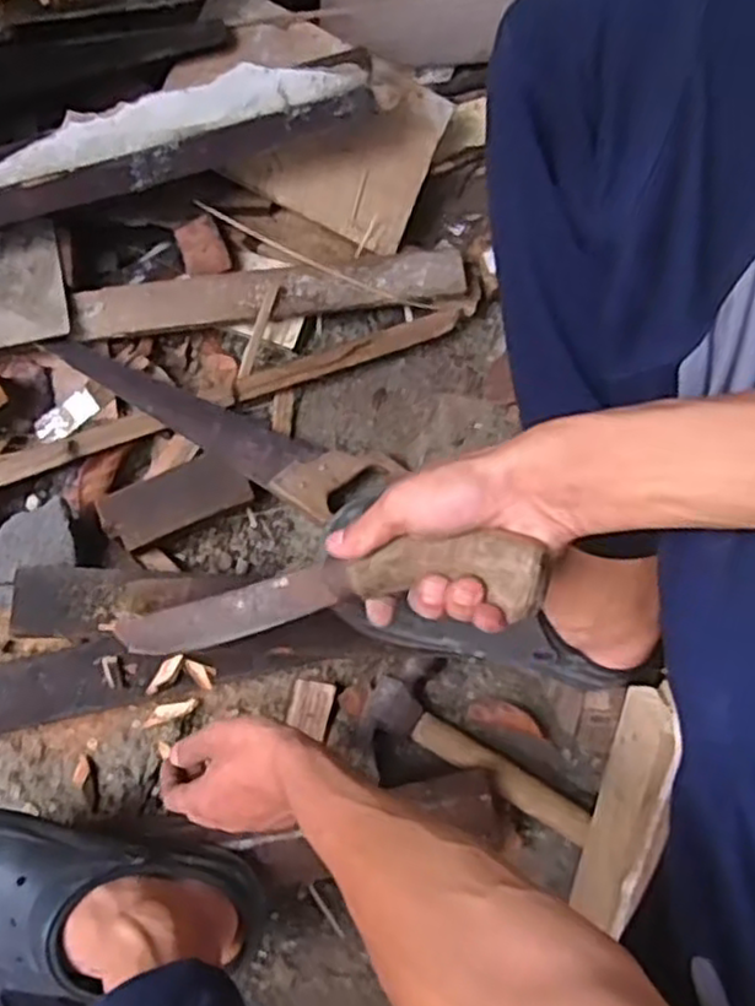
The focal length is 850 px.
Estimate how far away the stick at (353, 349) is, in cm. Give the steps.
Edges: (235, 395), (472, 310)
True size parallel to the image plane ≈ 24.7 cm
Apparent size = √((472 - 235)² + (395 - 310)²) = 252 px
Depth = focal length · true size / apparent size = 850 · 24.7 / 252 = 83.3 cm
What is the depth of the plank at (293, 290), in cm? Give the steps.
Edges: (71, 317), (466, 272)
True size parallel to the image plane ≈ 38.3 cm
Apparent size = √((466 - 71)² + (317 - 272)²) = 398 px
Depth = focal length · true size / apparent size = 850 · 38.3 / 398 = 81.8 cm
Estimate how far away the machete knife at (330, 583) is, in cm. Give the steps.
Edges: (114, 622), (546, 578)
True size parallel to the image plane ≈ 27.2 cm
Apparent size = √((546 - 114)² + (622 - 578)²) = 434 px
Depth = focal length · true size / apparent size = 850 · 27.2 / 434 = 53.3 cm
